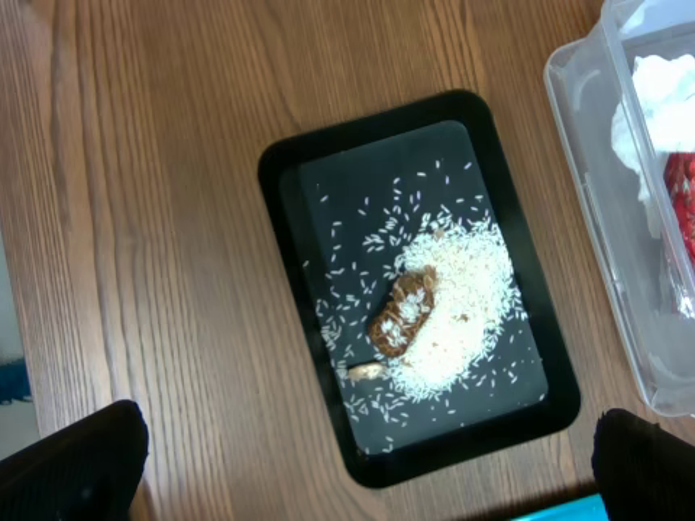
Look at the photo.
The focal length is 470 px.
> the camera and the spot at pixel [42, 478] more than 0.1 m apart? (yes/no)
No
> What is the distance between the spot at pixel [42, 478] and the spot at pixel [572, 388], measured point to point?
The 3D distance between the spot at pixel [42, 478] and the spot at pixel [572, 388] comes to 0.364 m.
> The spot at pixel [614, 282] is how far from the spot at pixel [621, 369]?
As the crow flies, the spot at pixel [621, 369] to the spot at pixel [614, 282] is 0.074 m.
